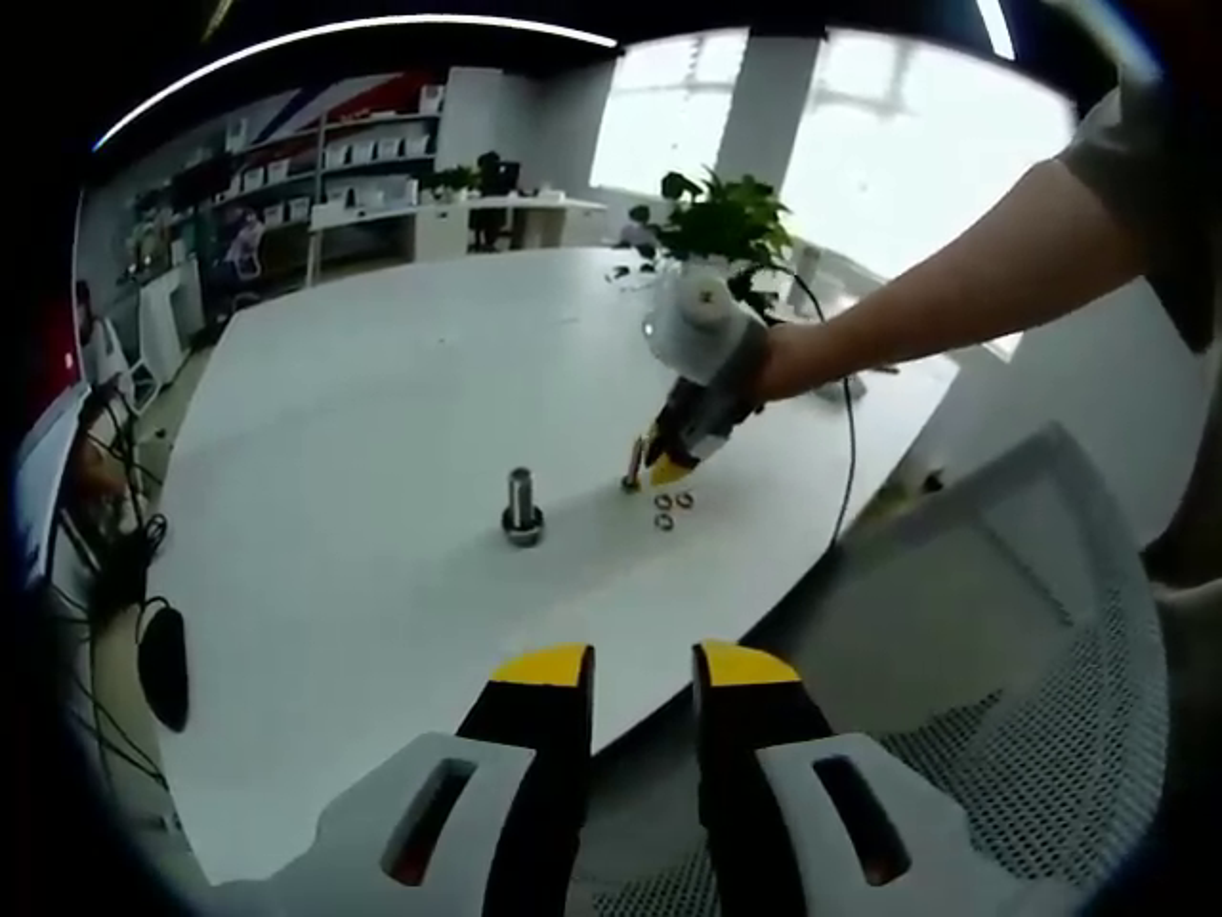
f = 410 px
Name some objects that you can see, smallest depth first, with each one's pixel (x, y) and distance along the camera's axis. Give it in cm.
1. silver metal bolt: [522, 518], 31.7 cm
2. white desk: [384, 490], 34.1 cm
3. green potted plant: [734, 230], 85.5 cm
4. green potted plant: [451, 184], 249.8 cm
5. white desk: [560, 222], 305.4 cm

